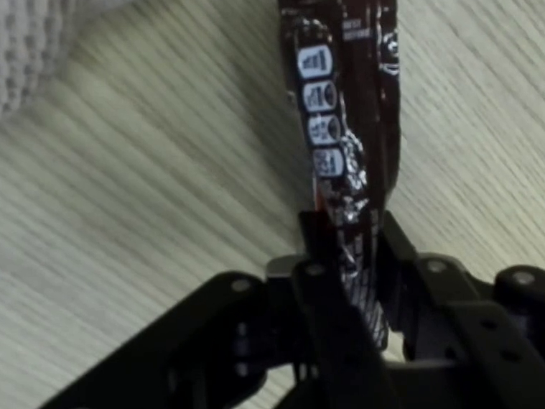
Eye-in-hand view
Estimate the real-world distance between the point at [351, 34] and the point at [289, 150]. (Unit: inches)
roughly 2.1 inches
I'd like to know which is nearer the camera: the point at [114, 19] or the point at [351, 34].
the point at [351, 34]
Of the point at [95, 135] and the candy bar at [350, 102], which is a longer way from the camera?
the point at [95, 135]
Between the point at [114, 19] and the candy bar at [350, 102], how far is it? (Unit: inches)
roughly 2.8 inches
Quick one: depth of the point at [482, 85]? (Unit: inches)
roughly 7.0 inches
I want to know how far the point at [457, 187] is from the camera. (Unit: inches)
roughly 7.5 inches
